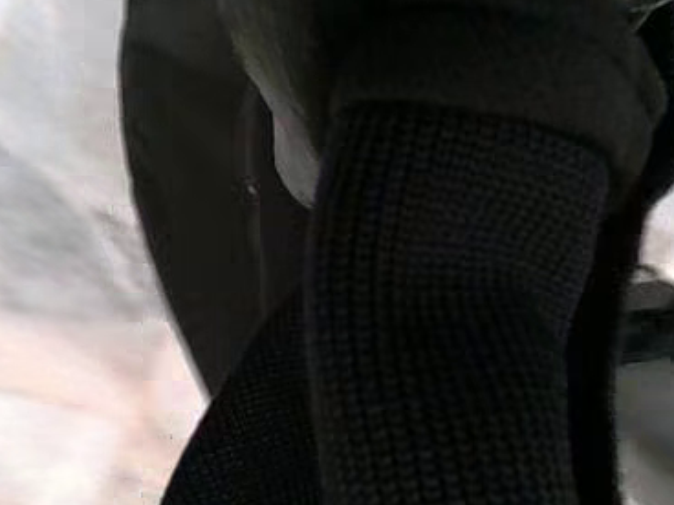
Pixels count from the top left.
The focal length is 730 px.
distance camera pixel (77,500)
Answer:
81.0 cm.
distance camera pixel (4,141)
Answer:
69.5 cm.
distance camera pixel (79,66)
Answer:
68.5 cm.
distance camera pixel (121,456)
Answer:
79.9 cm.
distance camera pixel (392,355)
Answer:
5.8 cm.
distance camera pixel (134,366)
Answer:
77.0 cm.
